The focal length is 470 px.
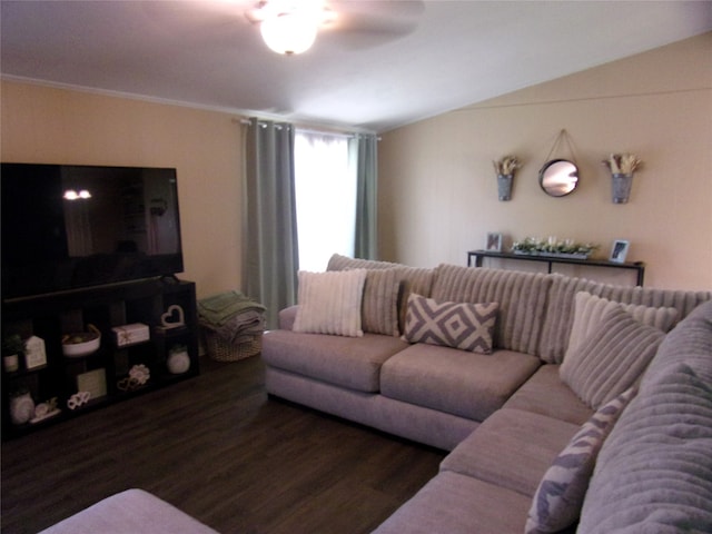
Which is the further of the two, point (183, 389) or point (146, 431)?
point (183, 389)

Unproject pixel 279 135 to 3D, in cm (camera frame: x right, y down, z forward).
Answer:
(-69, -119, 427)

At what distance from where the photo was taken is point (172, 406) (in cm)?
298

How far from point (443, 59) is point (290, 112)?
4.79 ft

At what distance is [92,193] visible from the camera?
292 centimetres

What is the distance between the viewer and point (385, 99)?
4.35 metres

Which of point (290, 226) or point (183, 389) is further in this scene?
point (290, 226)

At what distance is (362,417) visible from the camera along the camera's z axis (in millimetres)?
2629

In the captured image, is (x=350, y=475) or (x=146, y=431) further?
(x=146, y=431)

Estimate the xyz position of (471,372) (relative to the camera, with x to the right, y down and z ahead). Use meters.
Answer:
(0.57, 0.52, 2.32)

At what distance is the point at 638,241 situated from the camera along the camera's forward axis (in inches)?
170

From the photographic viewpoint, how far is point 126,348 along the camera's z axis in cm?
311

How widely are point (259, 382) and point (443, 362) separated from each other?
1.50 metres

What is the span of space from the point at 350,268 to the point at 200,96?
170cm

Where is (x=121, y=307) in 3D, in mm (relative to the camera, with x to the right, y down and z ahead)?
(-1632, 283, 3289)

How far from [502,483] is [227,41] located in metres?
2.56

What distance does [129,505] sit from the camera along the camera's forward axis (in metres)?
1.37

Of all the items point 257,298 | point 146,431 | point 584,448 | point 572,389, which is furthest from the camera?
point 257,298

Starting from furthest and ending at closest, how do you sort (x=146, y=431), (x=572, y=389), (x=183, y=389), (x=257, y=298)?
(x=257, y=298), (x=183, y=389), (x=146, y=431), (x=572, y=389)

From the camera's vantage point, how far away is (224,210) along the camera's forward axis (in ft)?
13.1

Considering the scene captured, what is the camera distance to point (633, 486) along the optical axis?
0.77 metres

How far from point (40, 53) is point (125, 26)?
0.57m

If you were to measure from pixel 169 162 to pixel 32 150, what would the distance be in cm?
91
